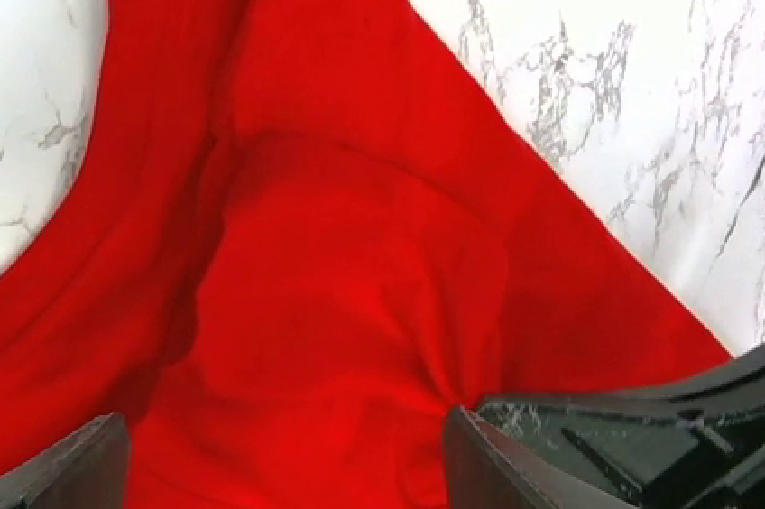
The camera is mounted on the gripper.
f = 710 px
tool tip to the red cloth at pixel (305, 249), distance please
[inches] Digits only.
5.2

